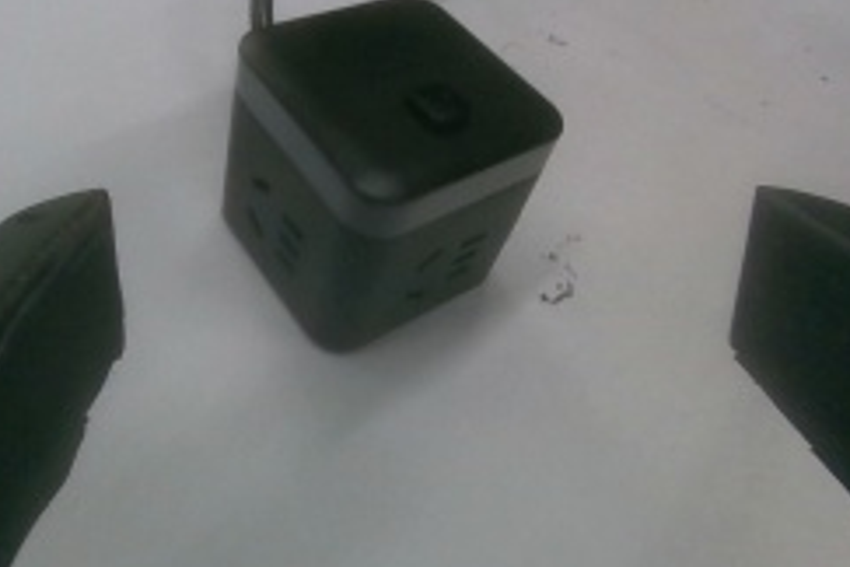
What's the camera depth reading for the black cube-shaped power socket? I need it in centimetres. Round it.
~16 cm

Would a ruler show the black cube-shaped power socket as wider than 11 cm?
no

